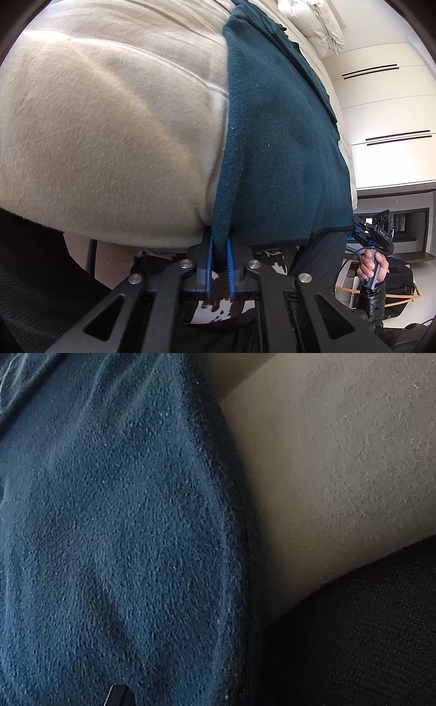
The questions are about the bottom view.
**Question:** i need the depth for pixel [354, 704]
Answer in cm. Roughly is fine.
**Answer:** 12 cm.

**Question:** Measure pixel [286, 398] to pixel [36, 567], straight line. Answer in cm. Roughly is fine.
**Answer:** 21 cm.

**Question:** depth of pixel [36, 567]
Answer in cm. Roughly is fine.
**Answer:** 27 cm.

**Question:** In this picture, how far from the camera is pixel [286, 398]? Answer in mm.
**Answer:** 168 mm.

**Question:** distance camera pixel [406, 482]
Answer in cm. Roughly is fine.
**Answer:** 12 cm.

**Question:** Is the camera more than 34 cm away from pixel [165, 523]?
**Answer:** No.

